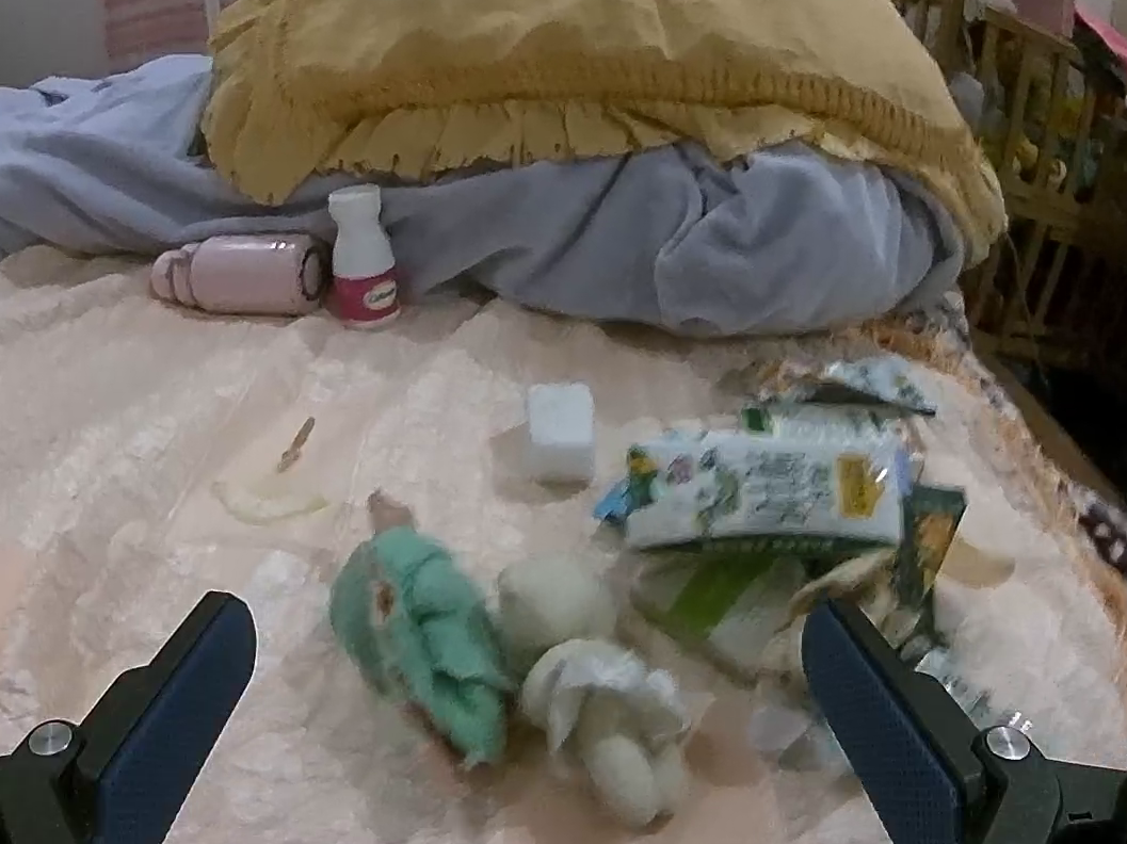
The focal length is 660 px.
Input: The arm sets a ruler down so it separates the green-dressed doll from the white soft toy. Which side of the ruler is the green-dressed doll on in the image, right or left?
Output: left
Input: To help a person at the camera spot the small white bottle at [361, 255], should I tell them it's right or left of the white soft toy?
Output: left
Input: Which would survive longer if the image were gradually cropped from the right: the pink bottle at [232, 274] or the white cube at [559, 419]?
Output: the pink bottle
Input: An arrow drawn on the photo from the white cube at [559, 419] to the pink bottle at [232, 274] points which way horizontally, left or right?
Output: left
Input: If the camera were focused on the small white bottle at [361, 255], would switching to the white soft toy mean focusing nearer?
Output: yes
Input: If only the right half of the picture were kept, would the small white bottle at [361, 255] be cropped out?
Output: yes
